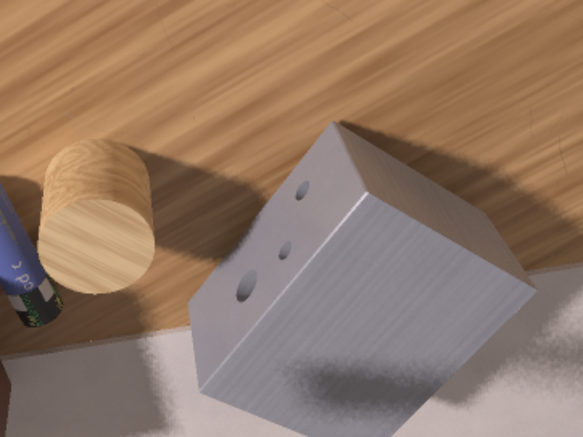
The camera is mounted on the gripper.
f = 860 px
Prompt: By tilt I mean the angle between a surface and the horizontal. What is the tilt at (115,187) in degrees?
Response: 90°

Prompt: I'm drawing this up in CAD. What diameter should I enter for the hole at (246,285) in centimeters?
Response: 1.1cm

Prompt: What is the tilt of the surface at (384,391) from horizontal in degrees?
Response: 0°

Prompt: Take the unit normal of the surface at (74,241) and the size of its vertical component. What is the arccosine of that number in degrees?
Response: 0°

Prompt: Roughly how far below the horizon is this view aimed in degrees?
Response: 55°

